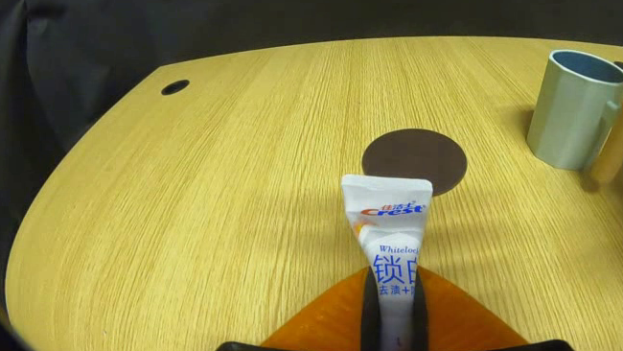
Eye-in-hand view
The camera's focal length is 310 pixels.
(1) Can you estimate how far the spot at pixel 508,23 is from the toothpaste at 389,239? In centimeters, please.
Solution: 56.8 cm
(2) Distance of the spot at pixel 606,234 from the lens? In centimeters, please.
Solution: 15.8 cm
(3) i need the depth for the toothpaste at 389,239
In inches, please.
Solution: 5.6 in
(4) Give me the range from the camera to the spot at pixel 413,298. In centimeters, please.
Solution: 11.5 cm
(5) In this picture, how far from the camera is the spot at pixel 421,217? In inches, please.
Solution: 5.8 in
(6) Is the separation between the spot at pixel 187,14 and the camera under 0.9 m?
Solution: Yes
